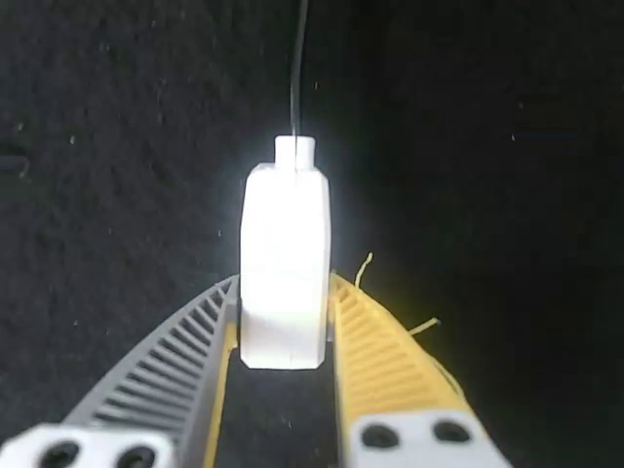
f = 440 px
Q1. i need the depth for point x=596, y=273
A1. 6.5 in

Q2. need distance point x=517, y=444 to point x=596, y=273
A2. 3.0 in

Q3. What is the direct line distance between point x=65, y=329 and point x=37, y=304?
A3. 0.6 in

Q4. How far off is point x=143, y=156 from point x=247, y=310?
A4. 2.9 in

Q5. What's the camera's distance to point x=517, y=444?
A5. 7.1 in

Q6. Given point x=247, y=310 and point x=37, y=304, return the one farther from the camera.
A6. point x=37, y=304

